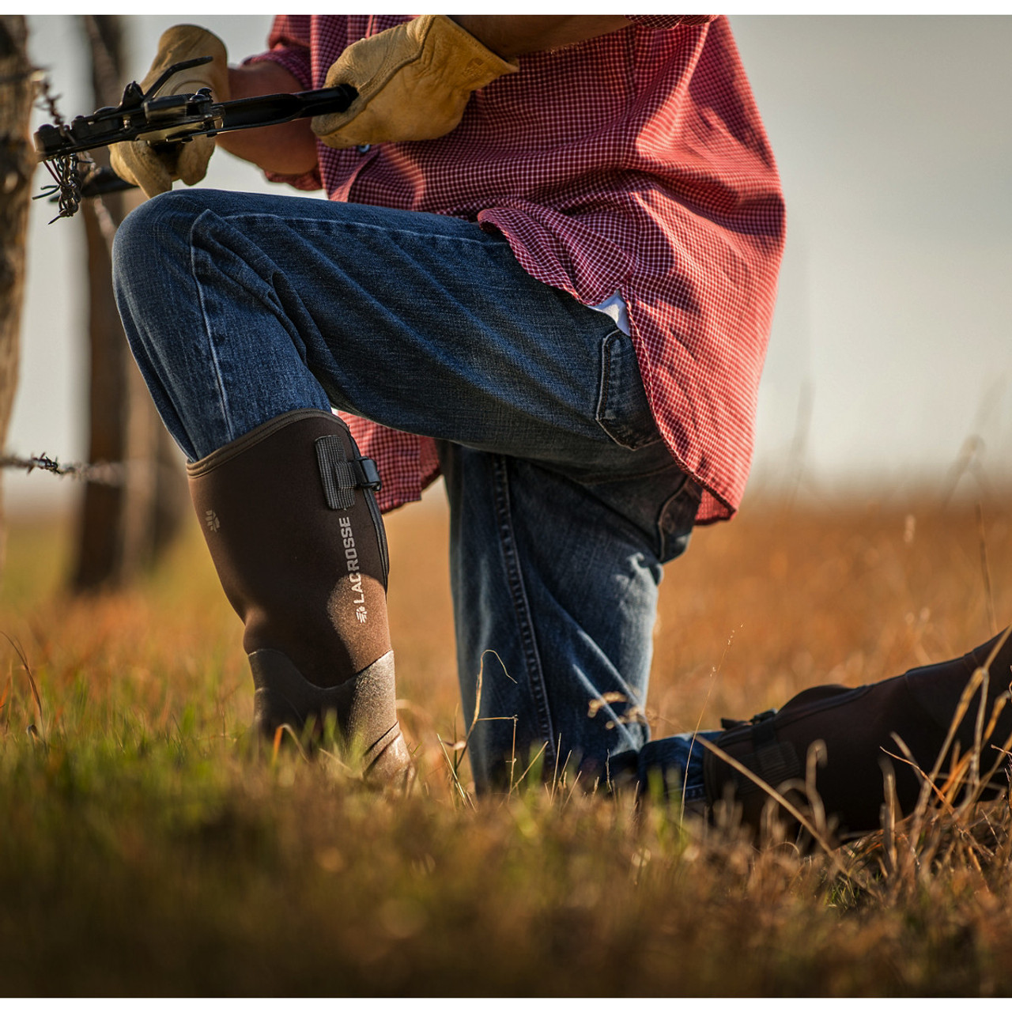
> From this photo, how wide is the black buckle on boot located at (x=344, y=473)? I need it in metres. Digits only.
0.05
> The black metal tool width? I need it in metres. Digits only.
0.06
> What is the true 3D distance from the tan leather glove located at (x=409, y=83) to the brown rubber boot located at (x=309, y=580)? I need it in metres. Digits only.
0.49
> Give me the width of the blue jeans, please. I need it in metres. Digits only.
0.38
